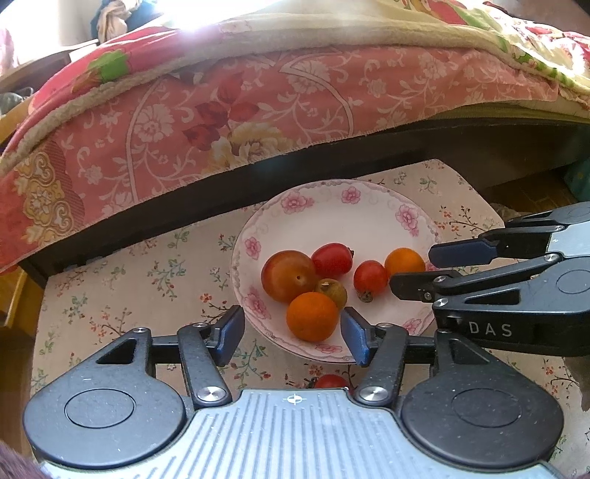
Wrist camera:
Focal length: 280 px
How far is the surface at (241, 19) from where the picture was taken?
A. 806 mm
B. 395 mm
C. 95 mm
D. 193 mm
D
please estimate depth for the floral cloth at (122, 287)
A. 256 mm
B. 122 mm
A
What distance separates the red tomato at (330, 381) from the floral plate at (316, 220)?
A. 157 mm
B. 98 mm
A
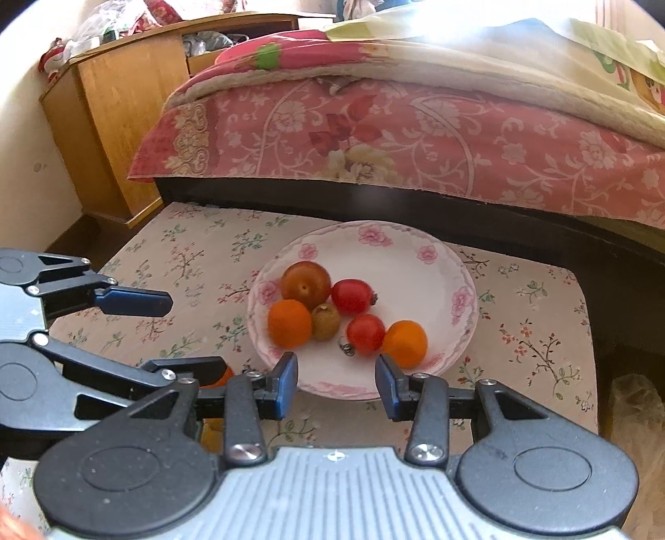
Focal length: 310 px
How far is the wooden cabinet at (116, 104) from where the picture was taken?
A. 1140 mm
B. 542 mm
B
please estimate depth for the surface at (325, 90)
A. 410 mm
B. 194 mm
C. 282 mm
C
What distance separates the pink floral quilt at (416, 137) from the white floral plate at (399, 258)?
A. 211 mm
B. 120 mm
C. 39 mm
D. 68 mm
B
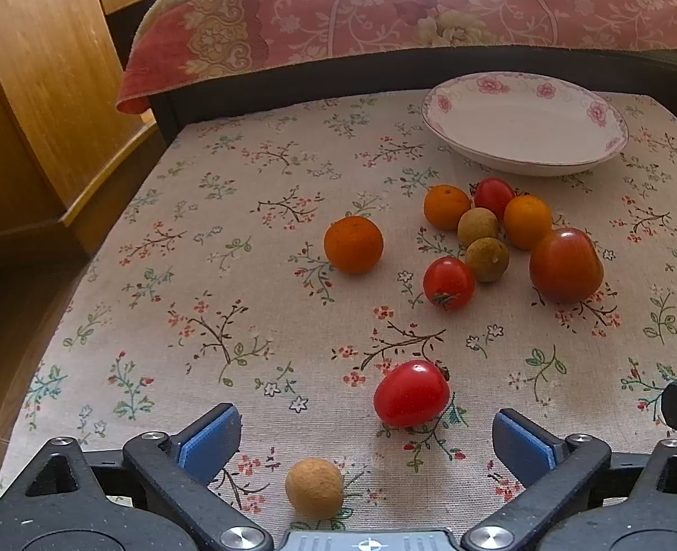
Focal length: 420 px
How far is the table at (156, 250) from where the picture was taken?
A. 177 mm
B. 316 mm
B
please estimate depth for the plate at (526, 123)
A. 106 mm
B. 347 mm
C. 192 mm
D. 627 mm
B
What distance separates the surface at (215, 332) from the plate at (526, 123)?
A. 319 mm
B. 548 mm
A
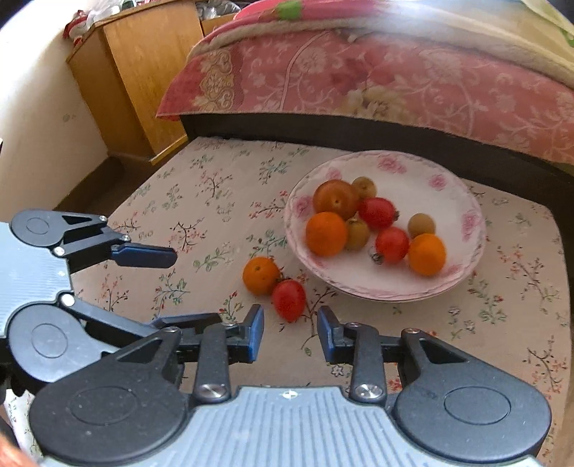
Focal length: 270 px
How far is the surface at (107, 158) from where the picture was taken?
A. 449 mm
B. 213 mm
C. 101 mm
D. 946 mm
D
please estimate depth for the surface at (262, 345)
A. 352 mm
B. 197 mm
B
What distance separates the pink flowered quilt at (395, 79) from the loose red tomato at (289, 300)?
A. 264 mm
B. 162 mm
A
